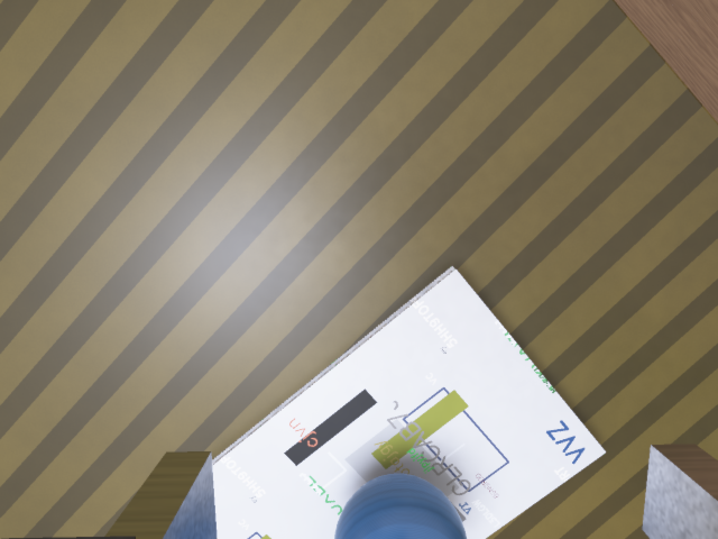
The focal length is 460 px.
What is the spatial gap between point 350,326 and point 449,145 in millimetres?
111

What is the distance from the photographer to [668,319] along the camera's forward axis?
10.22 inches

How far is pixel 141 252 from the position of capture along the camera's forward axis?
0.247m

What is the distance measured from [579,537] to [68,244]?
0.349 meters

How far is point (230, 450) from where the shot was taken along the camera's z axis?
0.262 meters

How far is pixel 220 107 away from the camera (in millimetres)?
233

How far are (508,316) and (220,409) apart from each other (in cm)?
17.4

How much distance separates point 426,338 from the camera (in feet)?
0.819

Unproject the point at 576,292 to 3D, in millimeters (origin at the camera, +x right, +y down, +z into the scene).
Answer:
(122, 13, 256)

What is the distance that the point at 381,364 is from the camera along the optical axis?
25.2 centimetres

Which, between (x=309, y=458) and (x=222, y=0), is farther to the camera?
(x=309, y=458)

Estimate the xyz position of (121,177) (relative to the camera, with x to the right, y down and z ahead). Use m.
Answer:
(-0.124, -0.048, 0.239)

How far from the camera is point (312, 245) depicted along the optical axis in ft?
0.814

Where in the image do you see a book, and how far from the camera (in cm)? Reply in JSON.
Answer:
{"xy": [411, 418], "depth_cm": 25.9}

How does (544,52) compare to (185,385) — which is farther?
(185,385)

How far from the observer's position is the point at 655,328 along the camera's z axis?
26.1 cm

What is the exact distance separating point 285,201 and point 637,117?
0.621 ft

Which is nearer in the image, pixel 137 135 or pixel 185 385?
pixel 137 135
